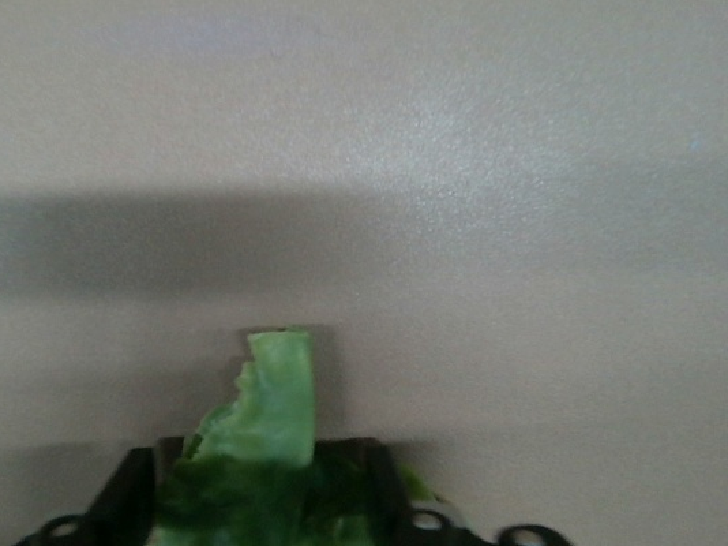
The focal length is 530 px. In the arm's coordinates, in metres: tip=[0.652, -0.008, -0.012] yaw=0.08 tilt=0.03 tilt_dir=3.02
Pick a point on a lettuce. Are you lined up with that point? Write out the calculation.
Lettuce: at (251, 507)
Going straight down, the gripper lands at: (260, 467)
Error right in the picture ≈ 0.001 m
Error up in the picture ≈ 0.006 m (as if seen from straight overhead; perspective puts the point's pixel below the landing spot)
Picture right, in the arm's axes = (cos(yaw), sin(yaw)) = (cos(0.08), sin(0.08)) = (0.997, 0.080)
Picture up, in the arm's axes = (-sin(yaw), cos(yaw)) = (-0.080, 0.997)
Move = error right × picture right + error up × picture up = 0.001 × (0.997, 0.080) + 0.006 × (-0.080, 0.997) = (0.001, 0.006) m
Target = tip + move = (0.652, -0.008) + (0.001, 0.006) = (0.653, -0.002) m
Distance to move = √(0.001² + 0.006²) = 0.006 m
Lined up (within 0.02 m)? 0.006 < 0.02, so yes
